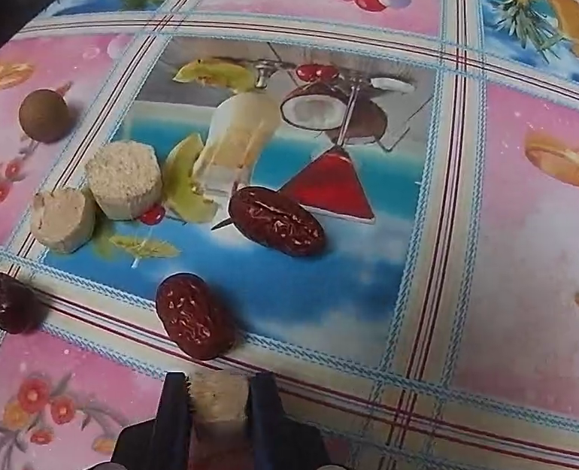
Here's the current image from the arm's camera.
Query: does the camera sit more than 9 centimetres from pixel column 546, row 131
Format: JSON
Result: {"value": true}
Query: does the camera sit more than 5 centimetres from pixel column 395, row 459
Format: JSON
Result: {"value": true}
Query: does the camera sit more than 8 centimetres from pixel column 519, row 134
Format: JSON
Result: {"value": true}
